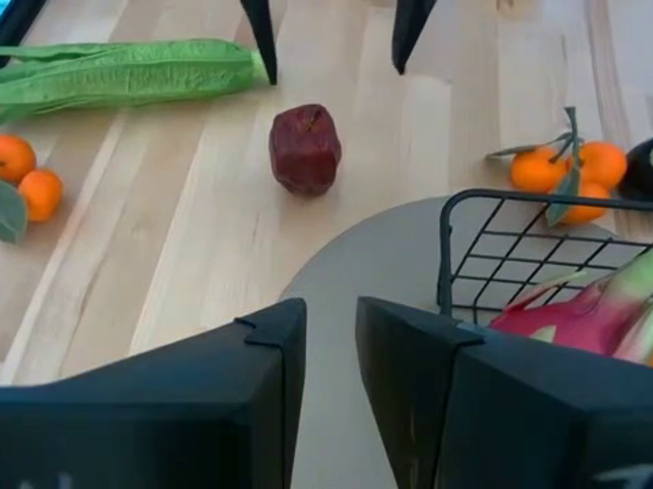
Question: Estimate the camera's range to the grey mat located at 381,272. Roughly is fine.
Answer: Somewhere near 36 cm.

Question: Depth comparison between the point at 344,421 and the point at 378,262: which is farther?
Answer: The point at 378,262 is further away.

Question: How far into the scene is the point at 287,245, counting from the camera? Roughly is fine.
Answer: It's 37 cm away.

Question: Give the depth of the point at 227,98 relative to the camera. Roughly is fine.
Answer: Roughly 44 cm from the viewpoint.

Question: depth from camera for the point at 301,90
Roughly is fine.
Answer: I'd say 45 cm.

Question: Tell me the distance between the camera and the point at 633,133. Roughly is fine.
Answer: I'd estimate 44 cm.

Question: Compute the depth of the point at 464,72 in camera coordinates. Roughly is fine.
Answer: Looks like 47 cm.

